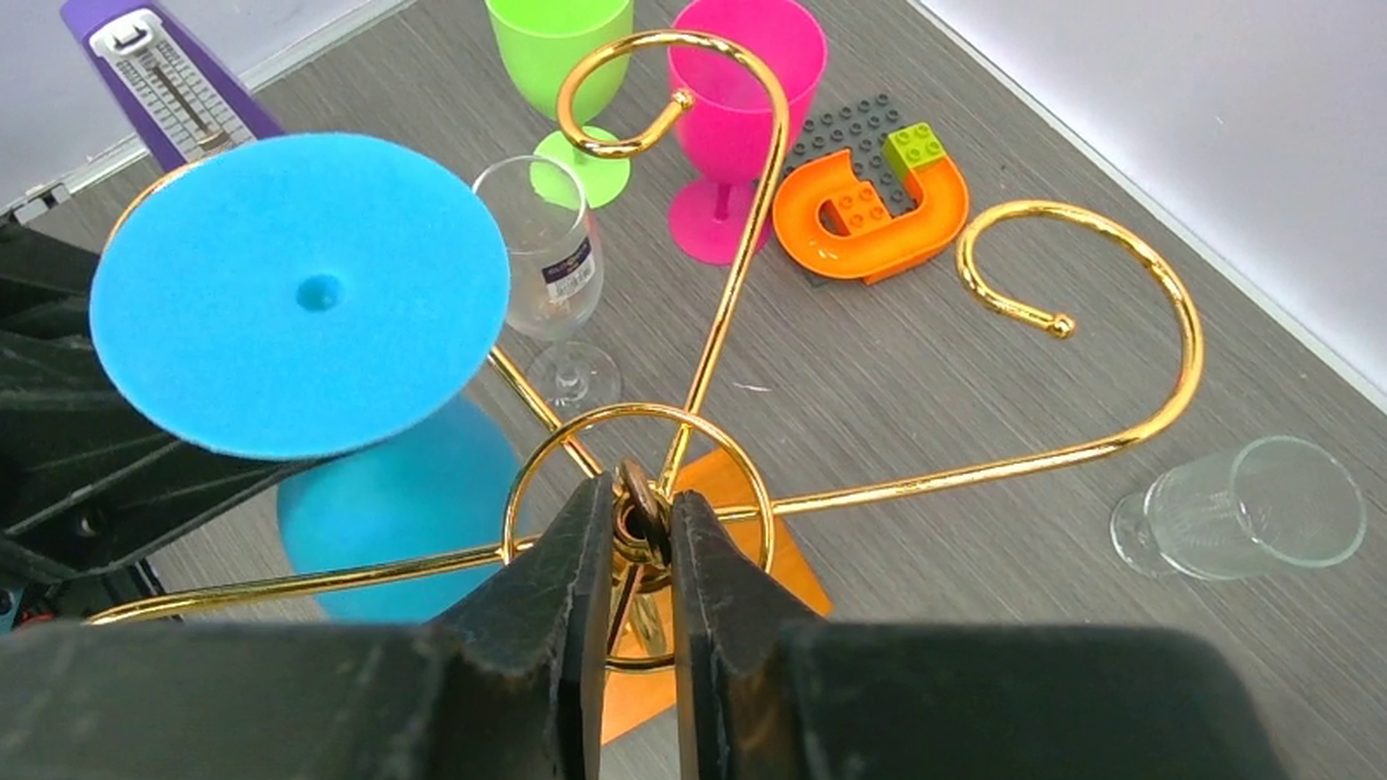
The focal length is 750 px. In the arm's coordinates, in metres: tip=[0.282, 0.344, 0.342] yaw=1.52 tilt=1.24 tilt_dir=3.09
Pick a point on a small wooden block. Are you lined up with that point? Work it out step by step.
Small wooden block: pixel (640, 692)
Spot straight below the gripper: (643, 633)
Gap right in the picture ~ -0.001 m
Gap up in the picture ~ -0.034 m
Picture right, in the arm's axes = (cos(yaw), sin(yaw)) = (cos(1.52), sin(1.52)) = (0.051, 0.999)
Picture up, in the arm's axes = (-sin(yaw), cos(yaw)) = (-0.999, 0.051)
Move = gap right * picture right + gap up * picture up = -0.001 * (0.051, 0.999) + (-0.034) * (-0.999, 0.051) = (0.034, -0.003) m
New position = tip + move = (0.282, 0.344) + (0.034, -0.003) = (0.316, 0.341) m
Distance to move = sqrt(0.034**2 + (-0.003)**2) = 0.034 m
Lined up (within 0.02 m)? 0.034 >= 0.02, so no
